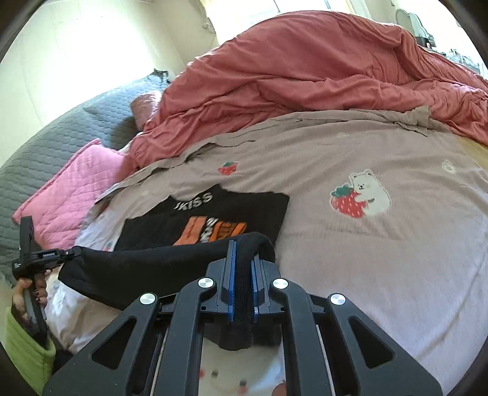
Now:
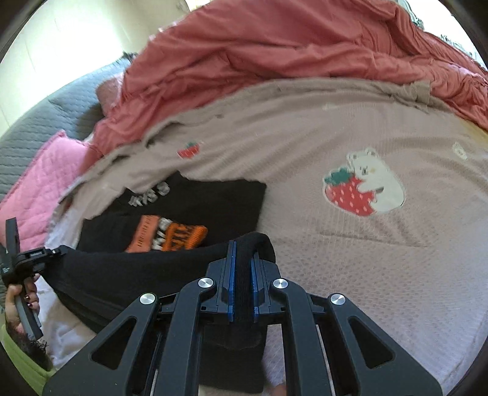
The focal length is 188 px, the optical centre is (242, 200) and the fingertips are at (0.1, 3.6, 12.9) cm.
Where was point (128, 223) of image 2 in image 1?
[177, 222]
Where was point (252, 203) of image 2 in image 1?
[277, 209]
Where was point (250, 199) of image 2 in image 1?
[276, 206]
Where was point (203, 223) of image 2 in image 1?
[242, 222]
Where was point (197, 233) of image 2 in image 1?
[239, 228]
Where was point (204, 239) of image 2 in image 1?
[243, 232]
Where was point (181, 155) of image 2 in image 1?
[221, 172]
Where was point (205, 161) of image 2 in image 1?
[241, 177]
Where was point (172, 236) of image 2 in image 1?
[218, 230]
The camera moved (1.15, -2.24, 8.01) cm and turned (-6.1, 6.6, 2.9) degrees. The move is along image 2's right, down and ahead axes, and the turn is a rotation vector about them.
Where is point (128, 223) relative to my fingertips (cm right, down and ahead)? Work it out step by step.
In image 1: (177, 222)
Lens distortion: too large to triangulate
Depth: about 25.6 cm
Right of the camera: about -17.9 cm
Down from the camera: about 3.6 cm
From the fingertips = (right, down, depth) - fingertips = (-17.9, 3.6, 25.6) - (0.1, 3.6, 12.9) = (-18.0, 0.0, 12.7) cm
Between the fingers? no
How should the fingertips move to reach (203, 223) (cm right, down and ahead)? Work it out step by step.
In image 1: (242, 222)
Lens distortion: small
Corrected for the turn = (242, 222) rotated by (6.1, -6.6, -2.9) degrees = (221, 202)
Disparity in y = 202 - 223 = -21 px
Pixels from centre = 202 - 200 = 2 px
Depth = (focal length * move down - pixels from centre * move ahead) / disparity = (188 * (-2.24) - 2 * 8.01) / (-21) = (-421.12 - 16.02) / (-21) = -437.14 / (-21) = 20.8 cm
Right of the camera = (x - centre x) * depth / focal length = (203 - 242) * 20.8 / 188 = -4.3 cm
Down from the camera = (y - centre y) * depth / focal length = (223 - 200) * 20.8 / 188 = 2.5 cm
From the fingertips = (right, down, depth) - fingertips = (-4.3, 2.5, 20.8) - (0.1, 3.6, 12.9) = (-4.4, -1.1, 7.9) cm
Between the fingers? no
